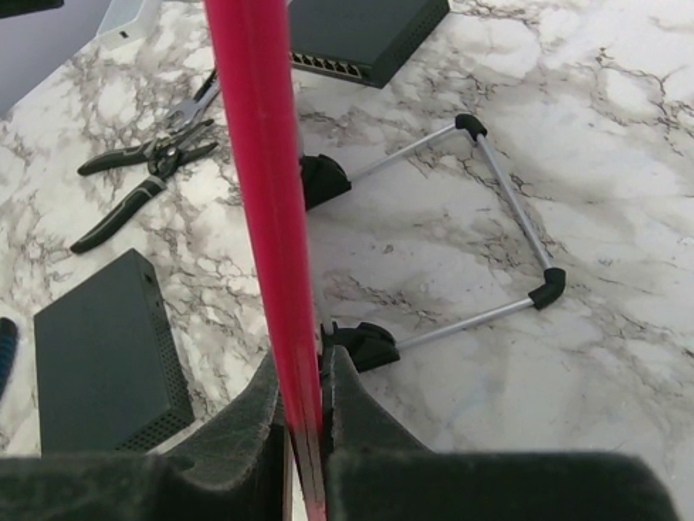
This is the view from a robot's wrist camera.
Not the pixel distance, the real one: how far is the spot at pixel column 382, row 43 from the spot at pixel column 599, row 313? 284 mm.
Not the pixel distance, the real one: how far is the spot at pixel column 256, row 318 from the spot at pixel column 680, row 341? 248 mm.
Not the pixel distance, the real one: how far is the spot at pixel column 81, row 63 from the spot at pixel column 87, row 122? 162 mm.
